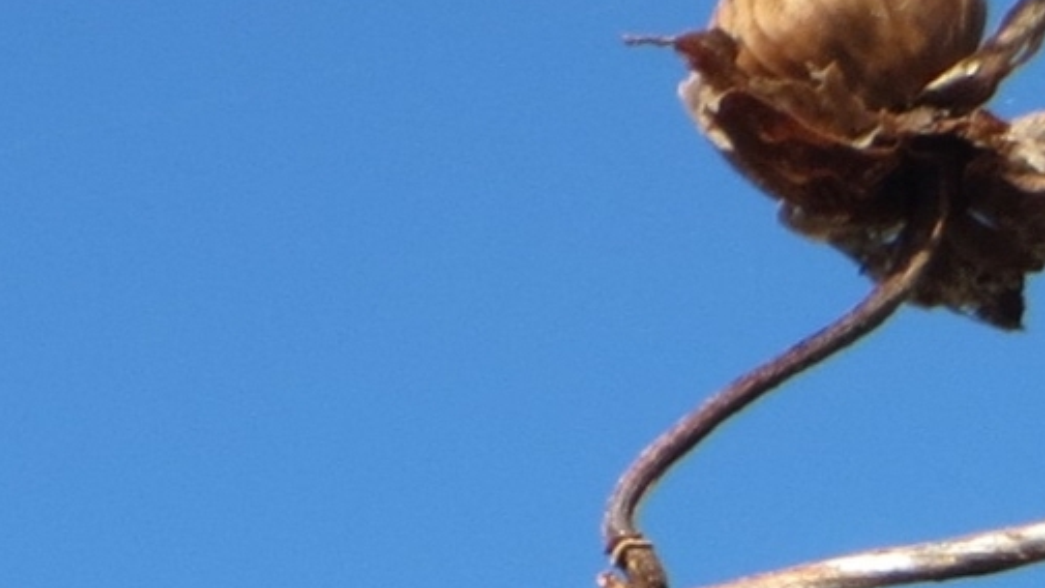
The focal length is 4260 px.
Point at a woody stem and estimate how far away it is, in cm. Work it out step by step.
Pixel: (779, 373)
Edge pixels: (605, 526), (946, 220)
Apparent size = sqrt((946 - 605)^2 + (526 - 220)^2) = 458 px
Actual size ≈ 2.0 cm
Distance = focal length * actual size / apparent size = 4260 * 2.0 / 458 = 18.6 cm
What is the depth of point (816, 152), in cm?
20.7
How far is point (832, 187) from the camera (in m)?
0.207
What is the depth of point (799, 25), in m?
0.208
